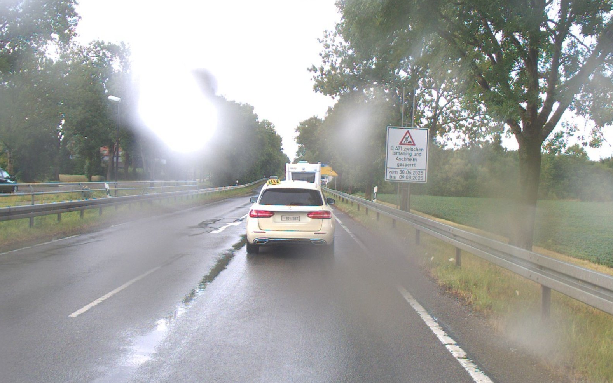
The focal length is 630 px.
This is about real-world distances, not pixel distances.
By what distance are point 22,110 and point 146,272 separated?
46.5 m

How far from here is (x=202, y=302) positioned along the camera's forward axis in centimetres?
792

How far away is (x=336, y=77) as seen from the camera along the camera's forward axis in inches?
1378

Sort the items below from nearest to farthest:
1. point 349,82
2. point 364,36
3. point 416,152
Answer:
point 364,36
point 416,152
point 349,82

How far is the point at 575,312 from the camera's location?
7244 mm

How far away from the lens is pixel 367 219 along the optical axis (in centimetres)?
2312

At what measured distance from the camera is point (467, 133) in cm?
3494

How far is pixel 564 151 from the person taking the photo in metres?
21.4

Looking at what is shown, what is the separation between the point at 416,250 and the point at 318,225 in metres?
2.29

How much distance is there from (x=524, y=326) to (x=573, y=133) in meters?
17.5

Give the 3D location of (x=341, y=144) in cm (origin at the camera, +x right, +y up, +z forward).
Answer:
(298, 379, 5269)

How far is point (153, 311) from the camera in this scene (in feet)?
23.8

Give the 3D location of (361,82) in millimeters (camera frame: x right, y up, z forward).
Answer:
(3095, 5840, 35028)

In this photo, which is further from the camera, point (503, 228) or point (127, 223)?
point (503, 228)

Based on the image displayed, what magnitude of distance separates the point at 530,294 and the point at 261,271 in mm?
4240

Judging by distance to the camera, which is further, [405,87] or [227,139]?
[227,139]

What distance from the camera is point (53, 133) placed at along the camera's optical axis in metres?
62.5

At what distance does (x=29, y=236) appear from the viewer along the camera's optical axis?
15.4 m

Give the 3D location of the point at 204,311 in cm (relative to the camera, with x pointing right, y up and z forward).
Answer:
(-120, -135, 742)

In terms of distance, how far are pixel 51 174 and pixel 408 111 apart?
40.5 metres

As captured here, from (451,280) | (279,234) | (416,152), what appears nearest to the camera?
(451,280)

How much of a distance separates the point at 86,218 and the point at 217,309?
52.5 feet

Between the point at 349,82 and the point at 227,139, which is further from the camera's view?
the point at 227,139
